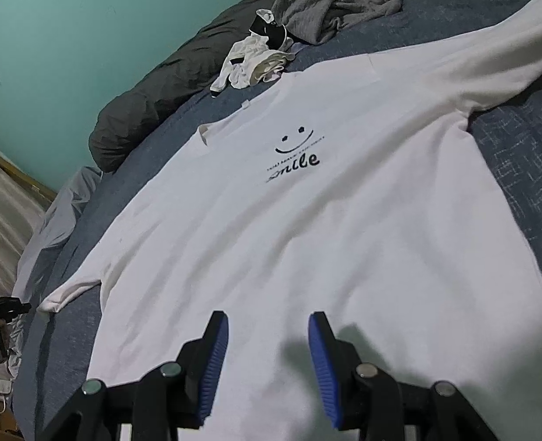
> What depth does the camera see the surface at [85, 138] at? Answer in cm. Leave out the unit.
122.3
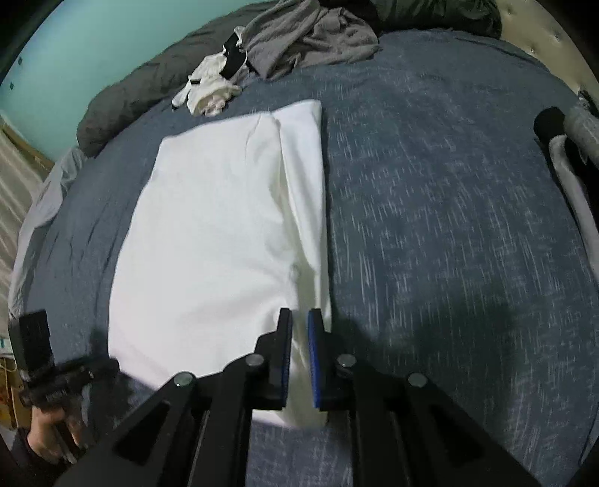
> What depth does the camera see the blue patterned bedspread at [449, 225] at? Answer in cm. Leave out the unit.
14.3
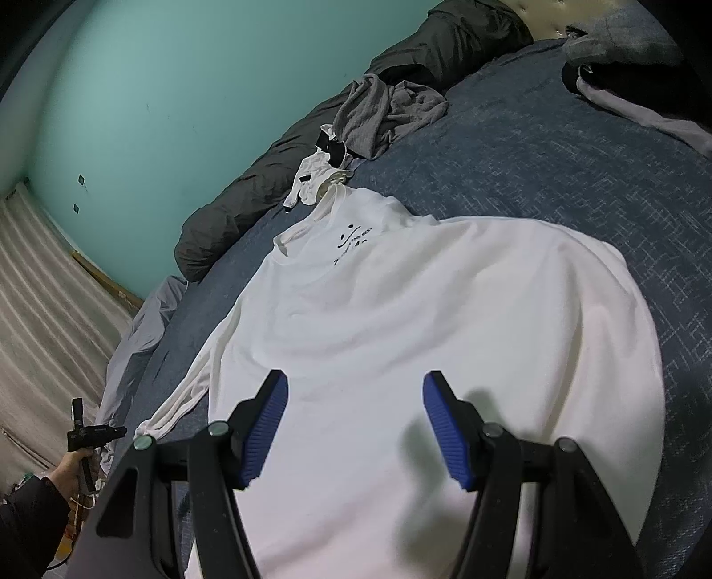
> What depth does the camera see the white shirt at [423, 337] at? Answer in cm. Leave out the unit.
18.5
